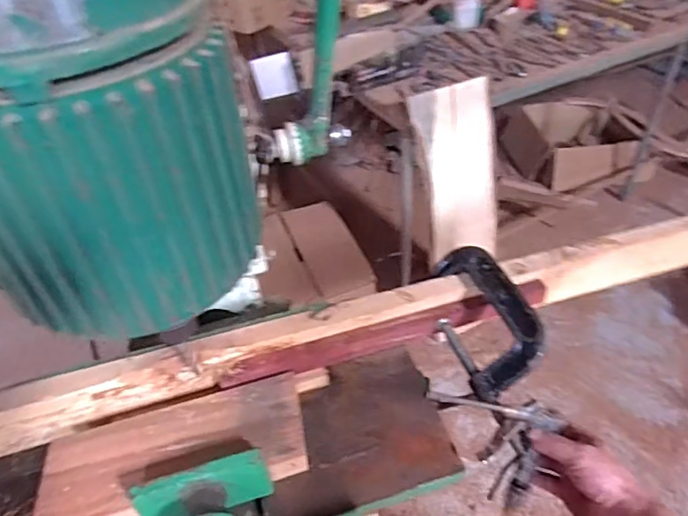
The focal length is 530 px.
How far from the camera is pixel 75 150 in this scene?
0.933 ft

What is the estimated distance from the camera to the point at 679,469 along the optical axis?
1338 mm

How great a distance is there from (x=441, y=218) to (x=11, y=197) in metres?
1.28

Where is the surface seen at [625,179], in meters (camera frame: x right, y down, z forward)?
(1.120, -0.313, 2.042)

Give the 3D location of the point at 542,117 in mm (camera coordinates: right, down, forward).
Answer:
(904, -640, 2357)

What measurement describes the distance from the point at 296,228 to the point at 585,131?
148.7 cm

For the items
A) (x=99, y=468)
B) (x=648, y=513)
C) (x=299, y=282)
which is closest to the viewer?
(x=648, y=513)

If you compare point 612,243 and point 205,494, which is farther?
point 612,243

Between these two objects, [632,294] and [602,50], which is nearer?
[602,50]

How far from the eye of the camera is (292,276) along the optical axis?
167.3cm

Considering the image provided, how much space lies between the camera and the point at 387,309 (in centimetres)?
63.9

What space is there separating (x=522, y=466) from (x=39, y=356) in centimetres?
229.2

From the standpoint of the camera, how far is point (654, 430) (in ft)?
4.60

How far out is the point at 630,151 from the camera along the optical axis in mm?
2013

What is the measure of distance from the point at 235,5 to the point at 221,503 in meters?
1.65

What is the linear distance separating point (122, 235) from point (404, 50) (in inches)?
48.25

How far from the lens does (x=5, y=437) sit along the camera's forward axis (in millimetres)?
583

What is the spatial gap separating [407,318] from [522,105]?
200.5 centimetres

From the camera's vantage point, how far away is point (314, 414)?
624mm

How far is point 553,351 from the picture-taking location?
1.60 meters

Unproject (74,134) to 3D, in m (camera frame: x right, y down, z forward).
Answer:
(-0.139, -0.064, 0.281)

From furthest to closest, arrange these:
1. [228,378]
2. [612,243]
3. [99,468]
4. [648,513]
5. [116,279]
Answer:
[612,243] → [228,378] → [99,468] → [648,513] → [116,279]

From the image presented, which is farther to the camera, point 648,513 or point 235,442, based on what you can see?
point 235,442
